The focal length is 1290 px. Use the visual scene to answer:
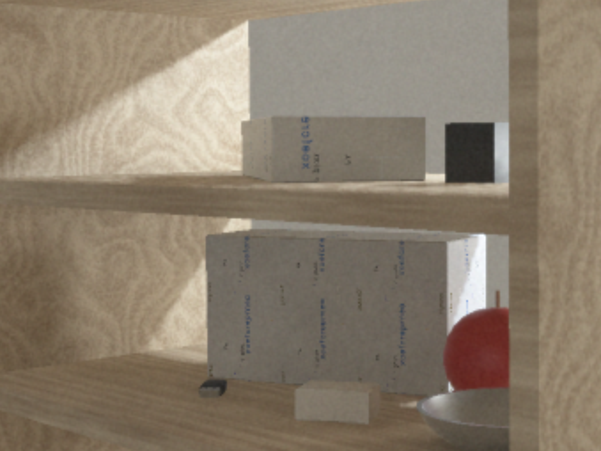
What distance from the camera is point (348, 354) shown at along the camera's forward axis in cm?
81.5

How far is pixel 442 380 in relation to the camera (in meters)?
0.784

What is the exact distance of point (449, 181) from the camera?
0.696 m

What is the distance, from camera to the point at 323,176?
2.380ft

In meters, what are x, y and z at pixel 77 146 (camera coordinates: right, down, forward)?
(-0.160, -0.057, 0.931)

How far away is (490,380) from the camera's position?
0.722 meters

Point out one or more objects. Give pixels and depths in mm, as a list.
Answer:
- block [337, 402]: 721 mm
- box [334, 148]: 725 mm

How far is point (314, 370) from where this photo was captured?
827 mm

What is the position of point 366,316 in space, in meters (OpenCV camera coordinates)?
(0.041, 0.057, 0.807)

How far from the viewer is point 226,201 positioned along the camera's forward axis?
654mm

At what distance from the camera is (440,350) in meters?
0.784

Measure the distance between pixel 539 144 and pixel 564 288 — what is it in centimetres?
6.0
